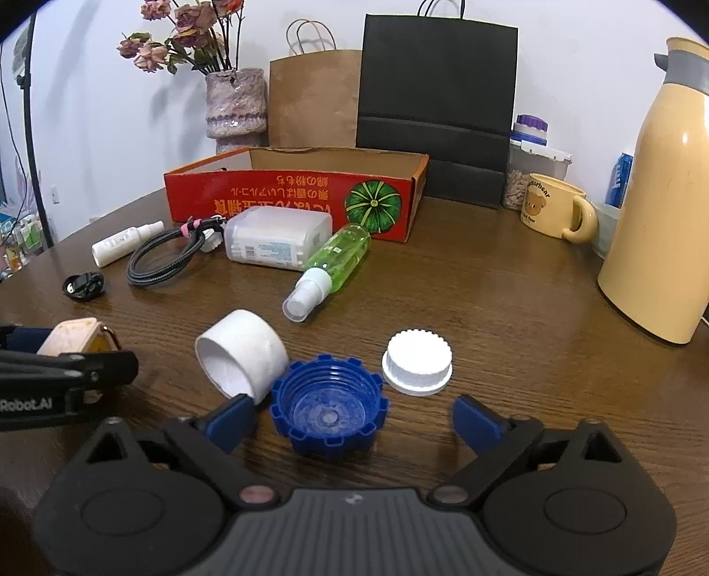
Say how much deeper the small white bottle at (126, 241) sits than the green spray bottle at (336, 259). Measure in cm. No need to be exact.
6
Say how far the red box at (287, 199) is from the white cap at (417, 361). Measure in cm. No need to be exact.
25
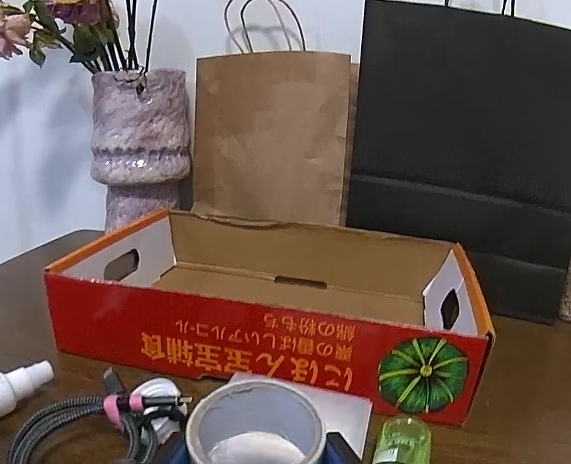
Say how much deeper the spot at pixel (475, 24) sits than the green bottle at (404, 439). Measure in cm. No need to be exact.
22
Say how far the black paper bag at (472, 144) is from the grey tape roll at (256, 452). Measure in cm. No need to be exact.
43
